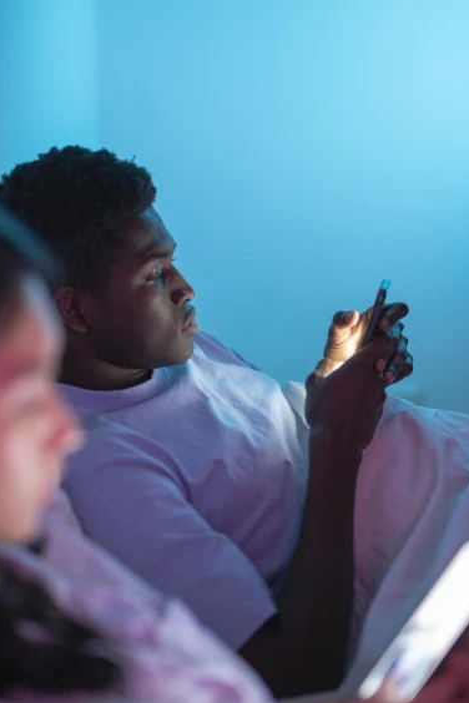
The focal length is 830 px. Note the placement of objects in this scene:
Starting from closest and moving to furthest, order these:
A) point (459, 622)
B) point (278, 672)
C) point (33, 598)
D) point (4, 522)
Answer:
point (4, 522) → point (33, 598) → point (459, 622) → point (278, 672)

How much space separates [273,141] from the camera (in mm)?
2064

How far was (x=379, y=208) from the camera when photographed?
2.12 metres

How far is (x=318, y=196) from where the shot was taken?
2.10 metres

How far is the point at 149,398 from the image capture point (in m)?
1.12

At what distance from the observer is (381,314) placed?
1.14 m

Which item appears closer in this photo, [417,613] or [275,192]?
[417,613]

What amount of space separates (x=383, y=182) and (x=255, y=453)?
1240 millimetres

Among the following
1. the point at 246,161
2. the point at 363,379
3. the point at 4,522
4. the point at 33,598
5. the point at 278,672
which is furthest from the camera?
the point at 246,161

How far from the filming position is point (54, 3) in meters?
1.71

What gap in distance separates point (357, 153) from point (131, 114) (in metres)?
0.58

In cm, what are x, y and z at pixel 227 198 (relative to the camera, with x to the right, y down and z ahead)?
(-2, -38, 207)

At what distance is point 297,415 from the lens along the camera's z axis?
1222 millimetres

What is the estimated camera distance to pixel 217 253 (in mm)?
2085

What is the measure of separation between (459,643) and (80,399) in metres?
0.56

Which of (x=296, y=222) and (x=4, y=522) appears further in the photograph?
(x=296, y=222)

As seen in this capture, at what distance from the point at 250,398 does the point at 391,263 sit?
1.07 meters

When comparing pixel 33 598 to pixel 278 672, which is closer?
pixel 33 598

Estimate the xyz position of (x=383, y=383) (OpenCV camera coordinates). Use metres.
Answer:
(0.19, 0.04, 1.08)

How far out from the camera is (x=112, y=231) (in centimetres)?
107

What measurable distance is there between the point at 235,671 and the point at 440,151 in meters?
1.77

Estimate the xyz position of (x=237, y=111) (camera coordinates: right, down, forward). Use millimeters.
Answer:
(8, -596, 2035)

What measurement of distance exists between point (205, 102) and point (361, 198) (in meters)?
0.46
